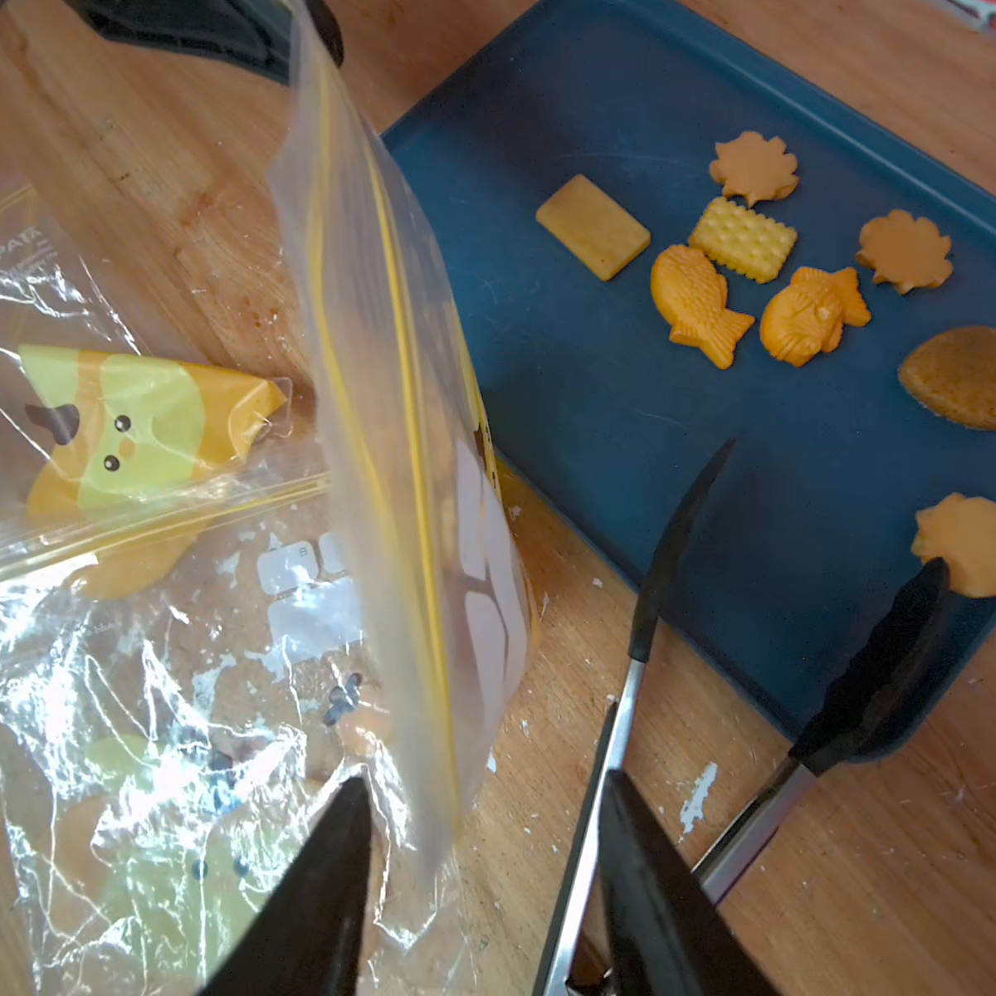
To keep a napkin apart from the brown heart, which side of the photo, left or right, should it be placed on? Answer: left
Moving the brown heart which way, left or right, would make it less off-centre in the picture? Answer: left
